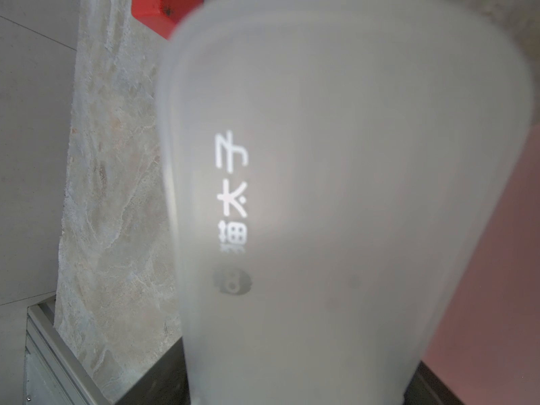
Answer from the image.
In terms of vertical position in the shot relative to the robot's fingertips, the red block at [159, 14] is further up.
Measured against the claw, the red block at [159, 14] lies left.
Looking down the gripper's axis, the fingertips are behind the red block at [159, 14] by 10.4 cm.
